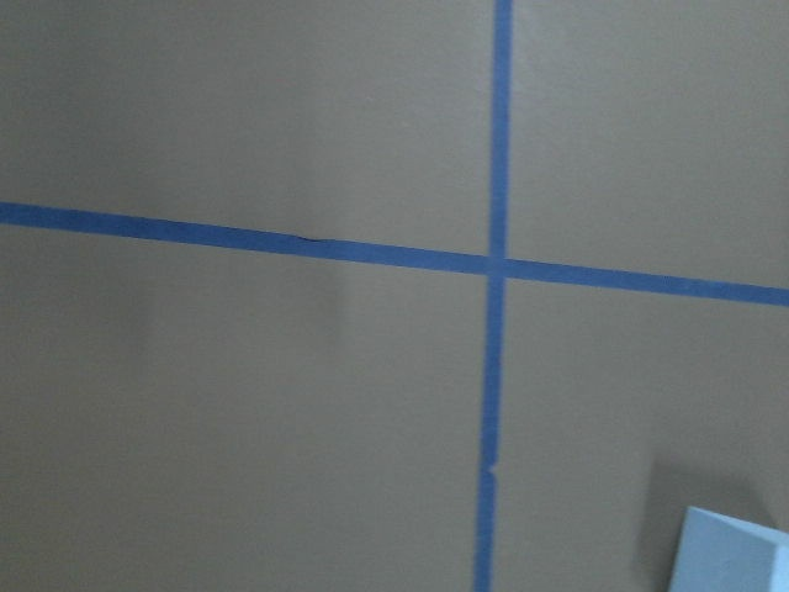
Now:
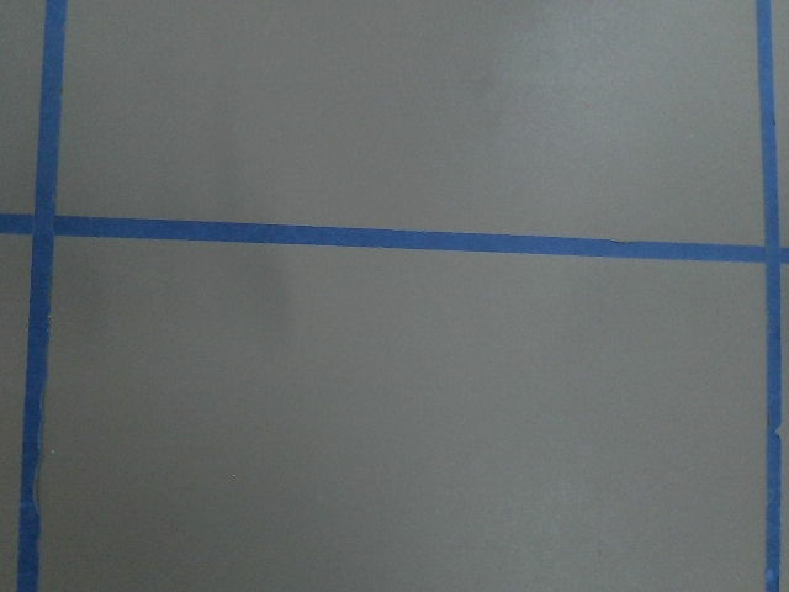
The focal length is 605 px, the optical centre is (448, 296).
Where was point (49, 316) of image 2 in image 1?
out of view
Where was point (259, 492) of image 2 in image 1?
out of view
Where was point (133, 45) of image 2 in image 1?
out of view
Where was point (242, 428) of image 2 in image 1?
out of view
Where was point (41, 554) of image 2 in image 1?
out of view
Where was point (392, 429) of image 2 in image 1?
out of view
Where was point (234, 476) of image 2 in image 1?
out of view
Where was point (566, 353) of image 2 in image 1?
[192, 350]
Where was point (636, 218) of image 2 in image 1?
[299, 200]
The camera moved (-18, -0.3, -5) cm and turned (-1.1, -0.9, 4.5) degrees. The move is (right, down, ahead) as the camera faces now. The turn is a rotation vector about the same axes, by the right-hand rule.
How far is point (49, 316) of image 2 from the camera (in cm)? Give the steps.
Same point in image 1: out of view, so can't triangulate
Depth ≈ 29.9 cm
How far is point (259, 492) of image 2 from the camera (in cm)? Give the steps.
Same point in image 1: out of view, so can't triangulate
Depth ≈ 31.1 cm
